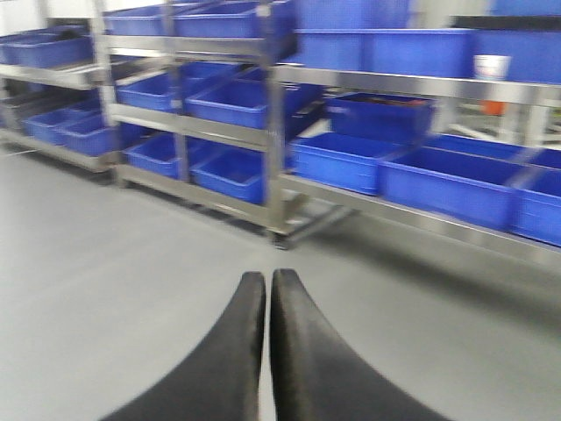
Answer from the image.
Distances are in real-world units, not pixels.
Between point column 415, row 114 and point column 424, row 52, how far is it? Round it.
Straight line: 18 inches.

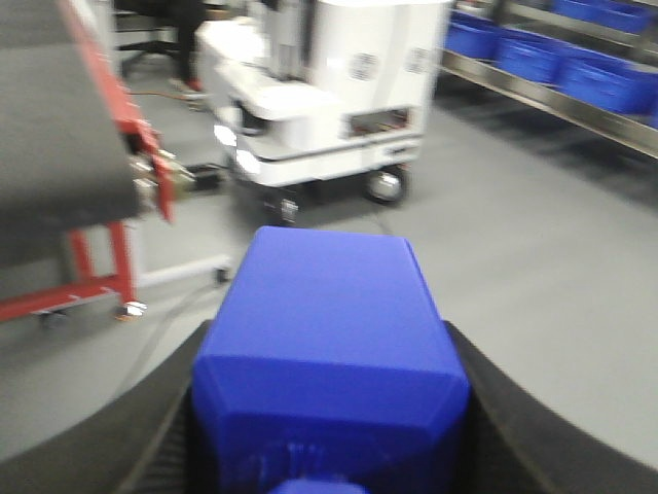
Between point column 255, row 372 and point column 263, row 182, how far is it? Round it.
Straight line: 67 inches.

